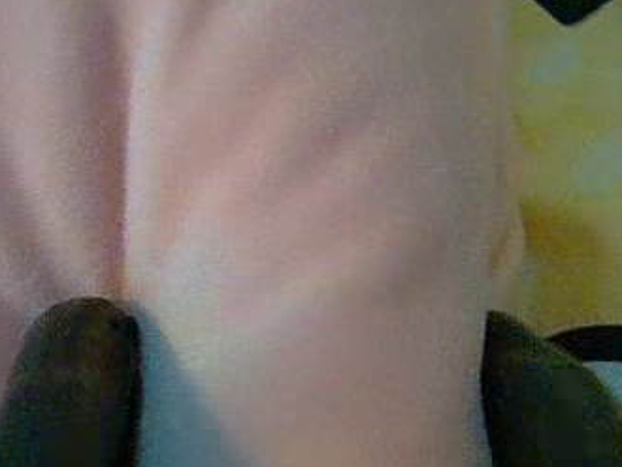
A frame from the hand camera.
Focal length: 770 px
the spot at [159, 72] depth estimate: 9 cm.
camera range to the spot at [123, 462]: 7 cm.
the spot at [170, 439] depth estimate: 8 cm.
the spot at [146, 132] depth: 9 cm.
